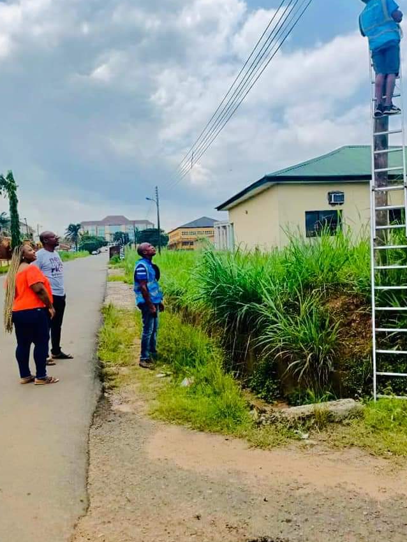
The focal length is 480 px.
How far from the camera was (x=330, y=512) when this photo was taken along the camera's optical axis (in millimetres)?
2819

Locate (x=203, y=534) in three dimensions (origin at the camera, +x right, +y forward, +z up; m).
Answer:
(0.00, 2.66, -1.45)

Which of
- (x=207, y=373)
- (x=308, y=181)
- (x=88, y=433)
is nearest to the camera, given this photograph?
(x=88, y=433)

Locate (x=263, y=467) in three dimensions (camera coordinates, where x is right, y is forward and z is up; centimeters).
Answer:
(43, 342, -141)

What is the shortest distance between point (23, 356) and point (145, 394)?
1.49 meters

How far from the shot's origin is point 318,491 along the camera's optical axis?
3071 mm

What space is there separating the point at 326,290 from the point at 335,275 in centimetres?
25

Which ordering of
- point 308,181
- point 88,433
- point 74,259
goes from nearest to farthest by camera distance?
point 88,433, point 308,181, point 74,259

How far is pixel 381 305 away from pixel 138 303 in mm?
2897

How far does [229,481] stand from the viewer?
10.7 feet

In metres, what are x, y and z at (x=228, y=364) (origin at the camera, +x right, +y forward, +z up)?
(0.31, 6.02, -1.18)

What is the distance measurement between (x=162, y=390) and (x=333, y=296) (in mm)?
2149

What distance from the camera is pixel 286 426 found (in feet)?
13.4

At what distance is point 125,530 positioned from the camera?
2.72 meters

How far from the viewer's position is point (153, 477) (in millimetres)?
3351

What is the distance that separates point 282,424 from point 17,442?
7.26ft

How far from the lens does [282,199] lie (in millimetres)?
16936

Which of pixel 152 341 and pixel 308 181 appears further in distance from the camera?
pixel 308 181

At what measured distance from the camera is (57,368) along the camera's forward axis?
632 cm

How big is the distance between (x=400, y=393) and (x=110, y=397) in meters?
2.95

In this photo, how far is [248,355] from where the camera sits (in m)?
5.86

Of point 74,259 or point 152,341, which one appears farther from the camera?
point 74,259

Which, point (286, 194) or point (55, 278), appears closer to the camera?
point (55, 278)
